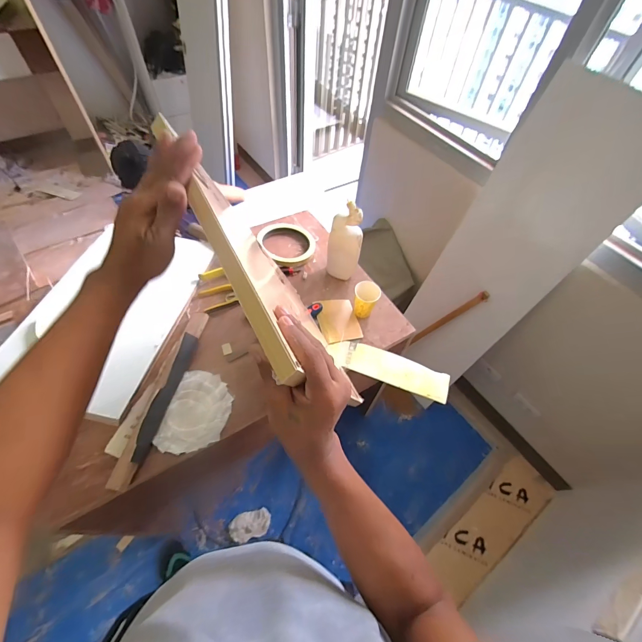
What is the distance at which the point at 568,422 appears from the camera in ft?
3.832

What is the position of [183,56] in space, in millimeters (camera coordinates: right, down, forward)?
(-840, -1613, 1980)

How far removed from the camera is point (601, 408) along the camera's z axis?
102.0 cm

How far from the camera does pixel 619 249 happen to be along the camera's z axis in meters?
0.868

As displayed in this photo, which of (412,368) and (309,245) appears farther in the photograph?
(309,245)

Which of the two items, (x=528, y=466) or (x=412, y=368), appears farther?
(x=528, y=466)

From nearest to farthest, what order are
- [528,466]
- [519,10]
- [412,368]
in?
[412,368], [528,466], [519,10]

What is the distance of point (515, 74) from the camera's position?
185.2cm

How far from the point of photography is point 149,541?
1.252 m

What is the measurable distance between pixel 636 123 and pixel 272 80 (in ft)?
5.716

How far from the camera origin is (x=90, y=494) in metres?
0.662

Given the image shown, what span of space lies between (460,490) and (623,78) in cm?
147.6

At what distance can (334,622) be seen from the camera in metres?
0.277

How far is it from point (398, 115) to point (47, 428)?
150.8 cm

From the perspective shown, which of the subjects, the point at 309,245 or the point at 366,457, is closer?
the point at 309,245

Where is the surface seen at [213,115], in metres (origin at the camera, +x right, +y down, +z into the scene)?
(-0.654, -1.252, 1.977)

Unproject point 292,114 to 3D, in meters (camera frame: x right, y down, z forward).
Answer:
(-0.175, -1.272, 2.000)

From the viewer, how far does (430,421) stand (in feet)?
4.956

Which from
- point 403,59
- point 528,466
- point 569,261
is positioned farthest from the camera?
point 528,466

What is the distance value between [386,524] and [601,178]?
1.038 metres

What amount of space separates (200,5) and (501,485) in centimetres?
267.3

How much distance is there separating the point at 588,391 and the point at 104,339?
1.315 m

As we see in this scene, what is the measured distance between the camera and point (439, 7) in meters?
1.986
